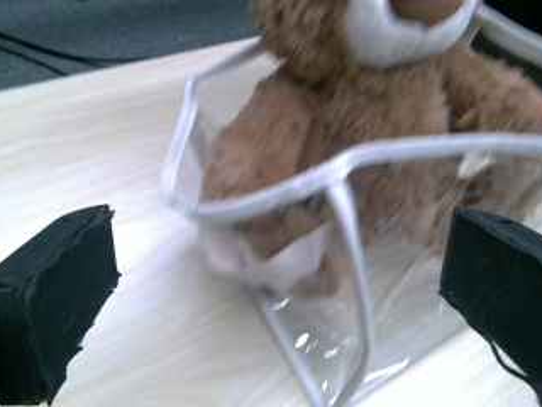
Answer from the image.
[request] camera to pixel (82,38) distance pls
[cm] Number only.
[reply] 131.4
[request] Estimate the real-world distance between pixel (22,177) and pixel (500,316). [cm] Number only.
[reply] 37.4
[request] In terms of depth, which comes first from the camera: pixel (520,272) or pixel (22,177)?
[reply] pixel (520,272)
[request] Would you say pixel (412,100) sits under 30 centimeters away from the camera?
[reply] Yes.
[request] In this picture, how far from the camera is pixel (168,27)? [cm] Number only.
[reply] 144.8
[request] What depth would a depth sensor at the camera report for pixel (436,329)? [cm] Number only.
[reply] 33.8
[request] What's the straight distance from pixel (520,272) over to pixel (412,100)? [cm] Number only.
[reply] 17.0
